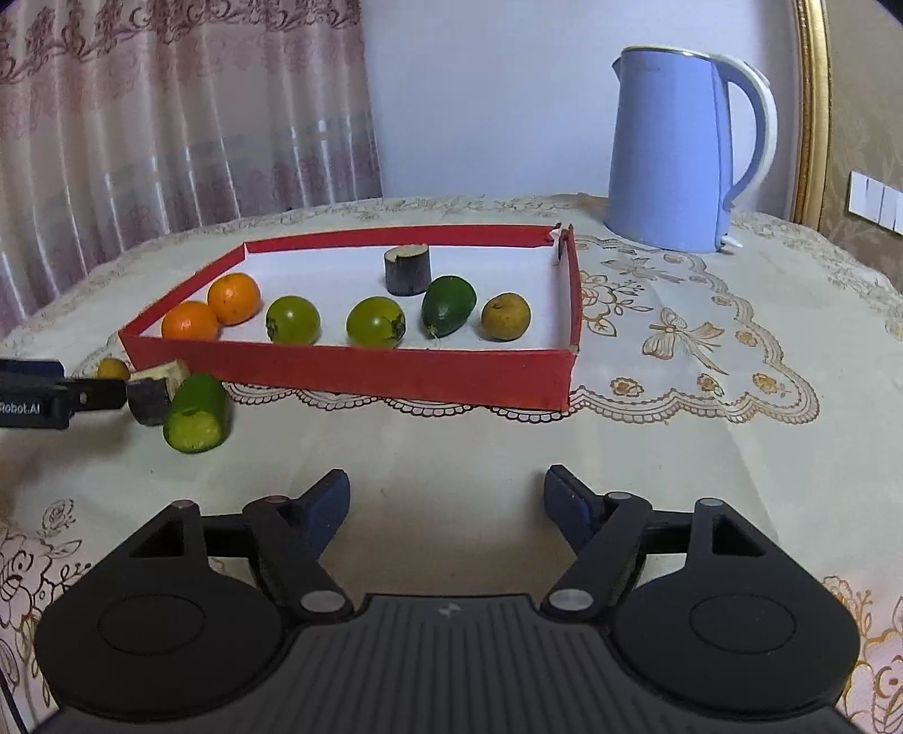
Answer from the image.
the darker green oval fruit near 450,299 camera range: 25 cm.
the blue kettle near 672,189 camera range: 36 cm.
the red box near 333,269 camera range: 37 cm.
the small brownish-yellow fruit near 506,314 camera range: 24 cm.
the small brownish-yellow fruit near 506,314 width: 3 cm.
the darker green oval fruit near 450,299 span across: 3 cm.
